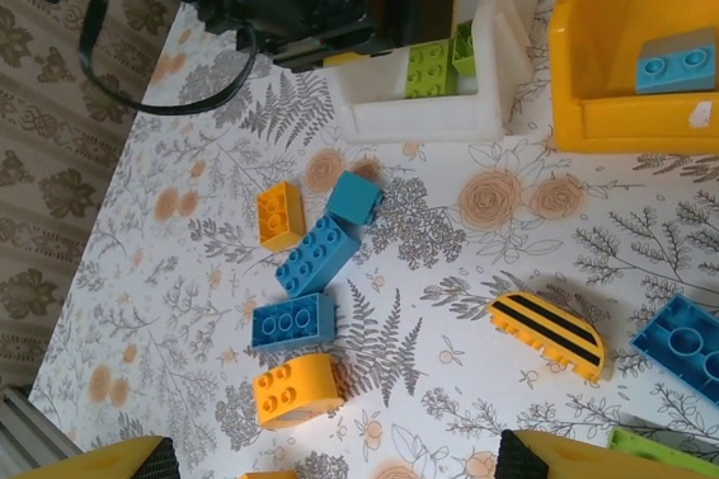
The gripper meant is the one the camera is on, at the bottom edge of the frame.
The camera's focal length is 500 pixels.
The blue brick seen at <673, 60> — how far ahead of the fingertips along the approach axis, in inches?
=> The remaining forward travel before the fingers are even with the blue brick seen at <673, 60> is 7.3 inches.
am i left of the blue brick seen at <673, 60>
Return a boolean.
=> True
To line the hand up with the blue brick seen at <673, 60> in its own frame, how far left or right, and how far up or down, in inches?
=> The sideways and vertical offset from the gripper's axis to the blue brick seen at <673, 60> is 6.5 inches right and 2.5 inches up.
